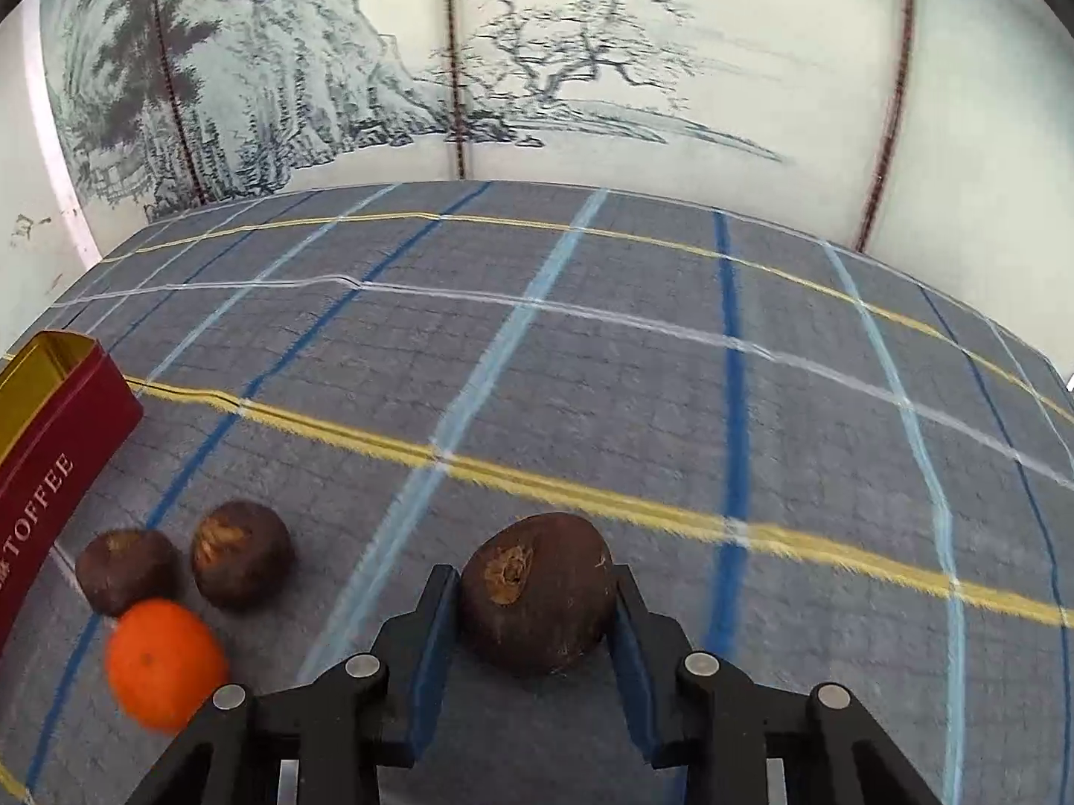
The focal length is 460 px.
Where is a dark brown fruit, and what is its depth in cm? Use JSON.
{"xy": [538, 588], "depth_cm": 9.7}
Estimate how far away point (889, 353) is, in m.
0.20
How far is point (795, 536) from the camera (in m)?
0.13
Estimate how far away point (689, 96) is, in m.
0.34
